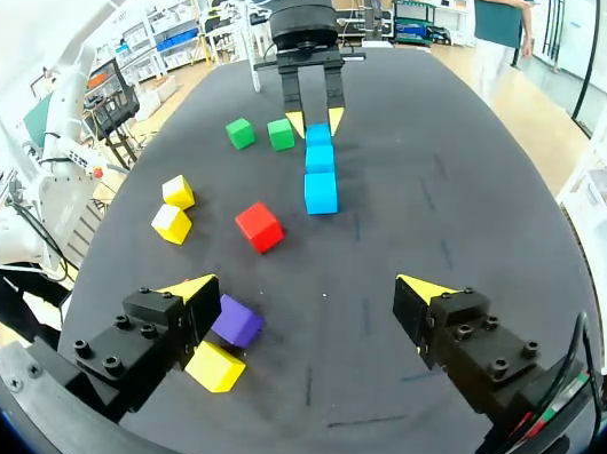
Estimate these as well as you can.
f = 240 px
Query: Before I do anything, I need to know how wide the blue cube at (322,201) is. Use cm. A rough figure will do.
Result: 3 cm
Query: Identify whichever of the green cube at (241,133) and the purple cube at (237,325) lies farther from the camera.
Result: the green cube
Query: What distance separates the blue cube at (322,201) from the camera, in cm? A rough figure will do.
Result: 23 cm
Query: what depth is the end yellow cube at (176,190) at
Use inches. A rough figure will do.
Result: 10 in
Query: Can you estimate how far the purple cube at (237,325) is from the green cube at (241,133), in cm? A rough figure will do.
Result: 26 cm
